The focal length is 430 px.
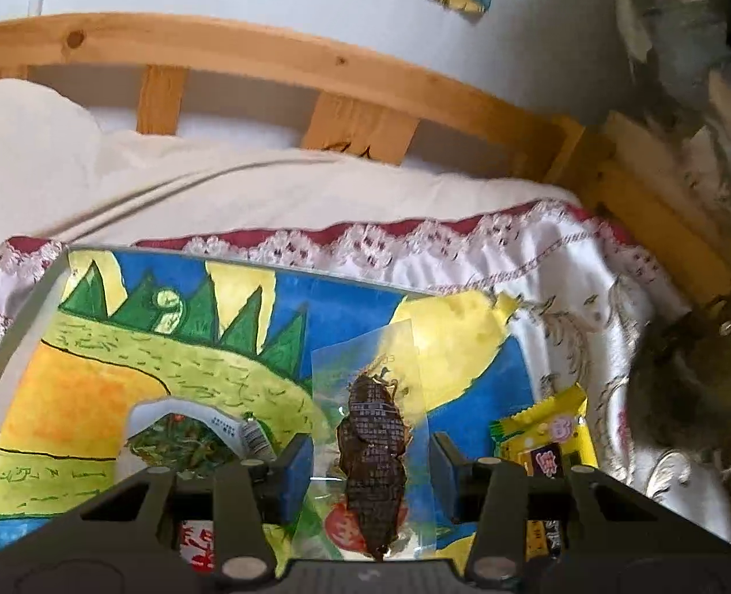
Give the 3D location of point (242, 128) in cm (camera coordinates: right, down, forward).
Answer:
(-13.5, -18.9, 43.7)

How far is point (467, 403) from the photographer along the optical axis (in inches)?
11.62

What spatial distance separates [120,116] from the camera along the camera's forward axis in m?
0.375

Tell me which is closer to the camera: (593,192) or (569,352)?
(569,352)

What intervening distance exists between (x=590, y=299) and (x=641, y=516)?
0.280 metres

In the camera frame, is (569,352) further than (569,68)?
No

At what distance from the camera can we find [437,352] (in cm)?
31.9

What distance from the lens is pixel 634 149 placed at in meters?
0.466

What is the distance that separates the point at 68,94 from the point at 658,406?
0.617m

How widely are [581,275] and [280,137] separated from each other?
0.343 metres

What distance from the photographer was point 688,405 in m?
0.229

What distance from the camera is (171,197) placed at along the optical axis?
0.338 m

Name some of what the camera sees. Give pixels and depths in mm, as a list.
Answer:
- yellow snack bar (545,437): 171 mm
- dark dried snack (372,459): 134 mm
- painted tray (148,356): 263 mm

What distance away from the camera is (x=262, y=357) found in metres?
0.287

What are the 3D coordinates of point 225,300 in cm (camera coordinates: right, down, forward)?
(-10.3, 0.1, 30.4)

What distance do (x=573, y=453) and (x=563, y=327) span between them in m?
0.186

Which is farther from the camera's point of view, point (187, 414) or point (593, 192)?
point (593, 192)

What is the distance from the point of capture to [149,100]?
37.2 cm
